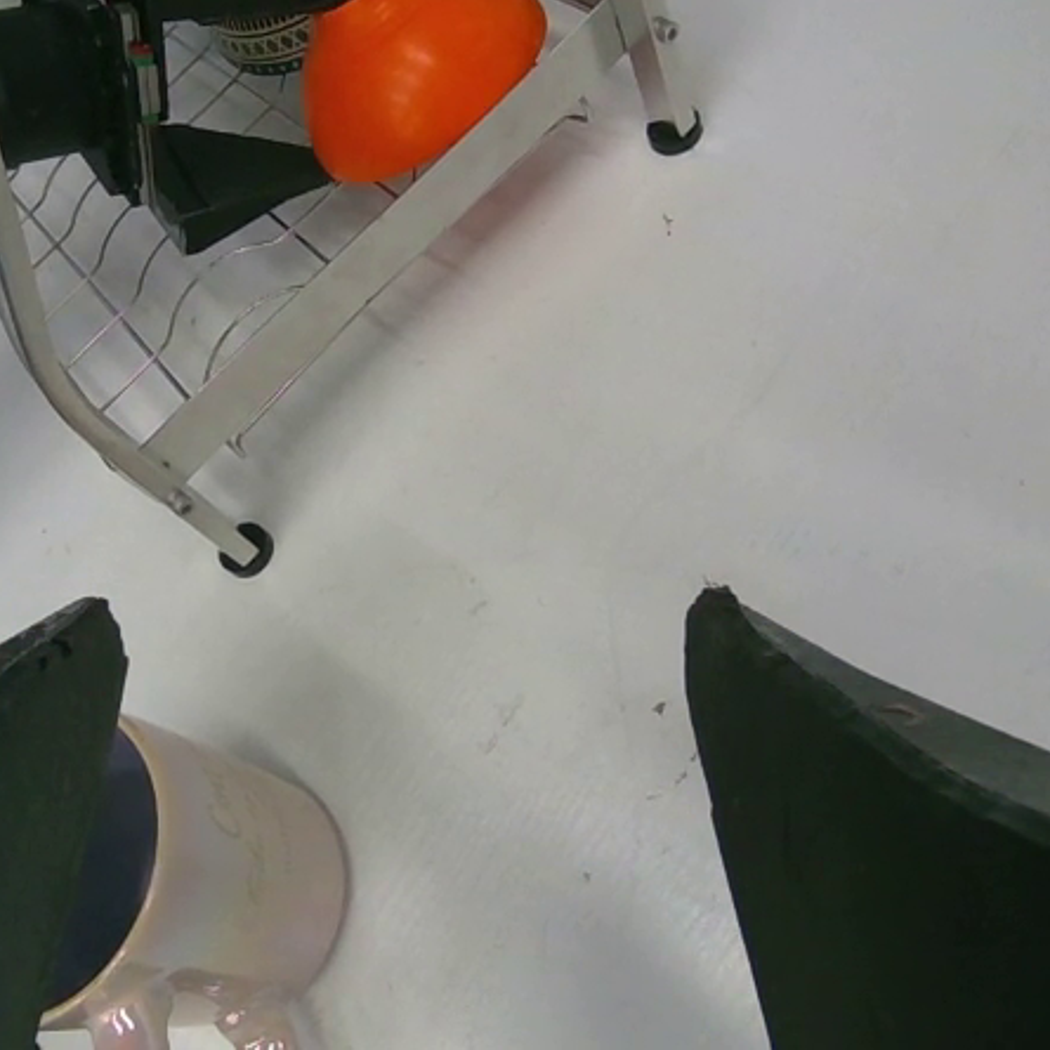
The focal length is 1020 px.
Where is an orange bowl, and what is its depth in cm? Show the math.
Pixel: (425, 48)
Opposite edges: (312, 42), (506, 91)
Apparent size = √((506 - 312)² + (91 - 42)²) = 200 px
Real size ≈ 7.9 cm
Depth = focal length · real size / apparent size = 1020 · 7.9 / 200 = 40.3 cm
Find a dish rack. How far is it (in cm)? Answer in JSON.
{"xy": [189, 331], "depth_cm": 47.5}
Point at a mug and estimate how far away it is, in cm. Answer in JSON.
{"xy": [204, 926], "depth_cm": 27.2}
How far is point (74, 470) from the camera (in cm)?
50.0
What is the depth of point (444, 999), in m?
0.326
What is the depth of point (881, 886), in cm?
8.8
